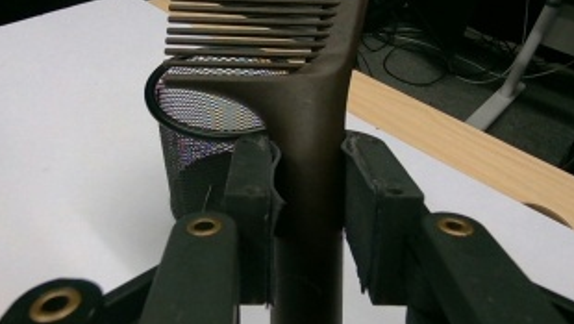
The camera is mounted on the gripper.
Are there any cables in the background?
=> Yes, there are cables in the background at the upper right.
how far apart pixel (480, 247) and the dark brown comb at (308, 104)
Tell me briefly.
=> ~0.047 m
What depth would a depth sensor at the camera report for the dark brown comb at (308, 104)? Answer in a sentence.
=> I'd say 0.094 m.
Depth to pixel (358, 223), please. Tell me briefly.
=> 0.086 m.
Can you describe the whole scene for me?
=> Your dark gripper jaws are on either side of the handle of a dark brown comb, whose teeth point to the left. Behind it, a black mesh cup stands on a white surface. A light wood-coloured strip runs along the right, and beyond it are a dark floor, loose cables and a pale metal leg.
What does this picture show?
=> A dark brown comb stands upright between the two jaws of your gripper, with a black mesh cup behind it on a white surface.
